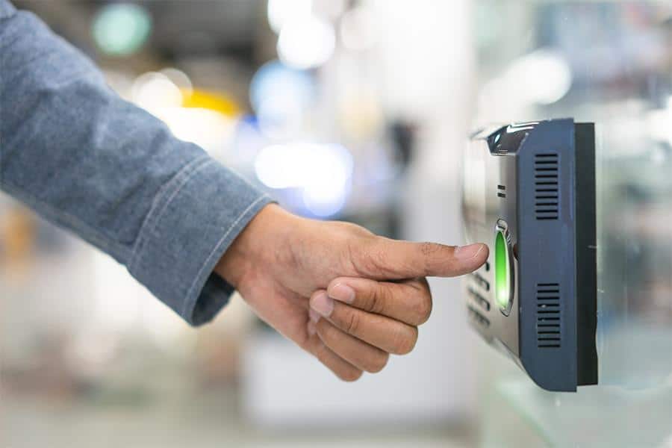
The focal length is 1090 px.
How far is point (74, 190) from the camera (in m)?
0.636
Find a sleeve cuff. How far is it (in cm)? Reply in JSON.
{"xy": [194, 237], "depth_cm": 62.4}
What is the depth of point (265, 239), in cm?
63.6
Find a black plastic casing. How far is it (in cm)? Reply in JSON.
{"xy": [539, 244], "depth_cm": 48.7}
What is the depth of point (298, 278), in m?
0.631
